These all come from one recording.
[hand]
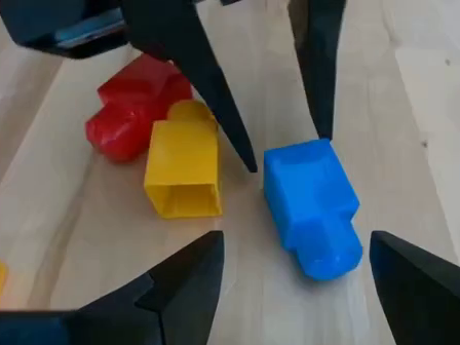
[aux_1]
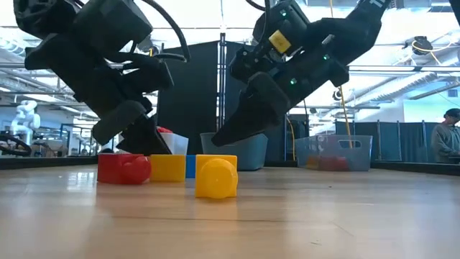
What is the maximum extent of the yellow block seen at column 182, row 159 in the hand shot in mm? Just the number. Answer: 58
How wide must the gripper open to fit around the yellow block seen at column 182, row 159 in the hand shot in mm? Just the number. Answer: 31
